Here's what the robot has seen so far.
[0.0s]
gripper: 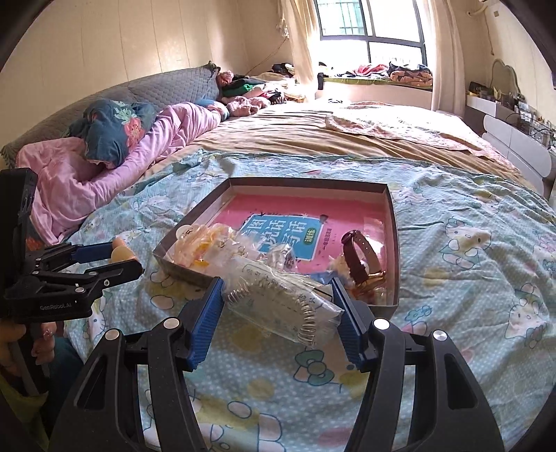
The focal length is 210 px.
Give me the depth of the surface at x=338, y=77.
The estimated depth of the surface at x=338, y=77 from the camera is 215.2 cm.
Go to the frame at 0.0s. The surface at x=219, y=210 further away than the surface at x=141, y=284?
yes
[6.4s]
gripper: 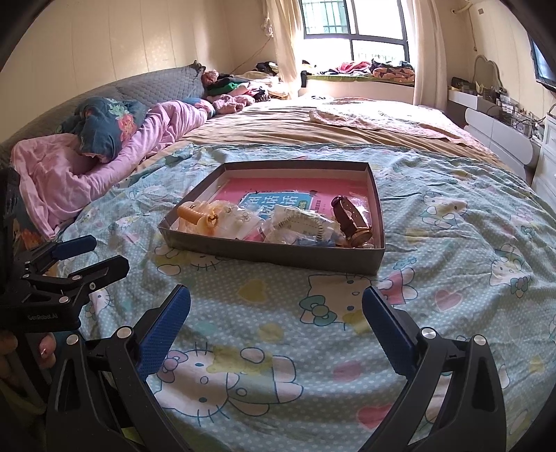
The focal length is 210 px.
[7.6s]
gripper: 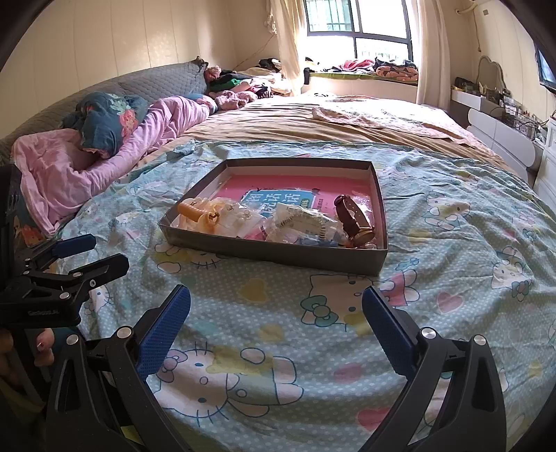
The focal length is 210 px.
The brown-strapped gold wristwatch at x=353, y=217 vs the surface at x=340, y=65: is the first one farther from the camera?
no
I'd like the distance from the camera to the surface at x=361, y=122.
The surface at x=361, y=122 appears at a camera distance of 68.4 cm.
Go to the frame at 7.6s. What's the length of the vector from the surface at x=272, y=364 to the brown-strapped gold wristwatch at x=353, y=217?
The real-world distance between the surface at x=272, y=364 and the brown-strapped gold wristwatch at x=353, y=217 is approximately 17.6 cm.
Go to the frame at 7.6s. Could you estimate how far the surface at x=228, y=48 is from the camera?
From the lens, the surface at x=228, y=48 is about 208.7 cm away.
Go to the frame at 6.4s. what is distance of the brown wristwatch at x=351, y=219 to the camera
Seen from the camera, the brown wristwatch at x=351, y=219 lies at a depth of 23.2 cm.
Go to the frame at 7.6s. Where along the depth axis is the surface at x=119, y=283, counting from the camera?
The surface at x=119, y=283 sits 23.2 cm from the camera.
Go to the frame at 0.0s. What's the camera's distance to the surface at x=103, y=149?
Measured from the camera, the surface at x=103, y=149 is 46.2 cm away.
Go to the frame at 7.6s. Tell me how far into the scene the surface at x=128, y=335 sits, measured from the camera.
Along the camera's viewing axis, the surface at x=128, y=335 is 6.0 cm out.
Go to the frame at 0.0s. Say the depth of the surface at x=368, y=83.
The camera is separated from the surface at x=368, y=83 by 202.6 cm.
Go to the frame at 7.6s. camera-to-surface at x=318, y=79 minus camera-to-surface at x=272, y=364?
The extra depth of the surface at x=318, y=79 over the surface at x=272, y=364 is 211.2 cm.
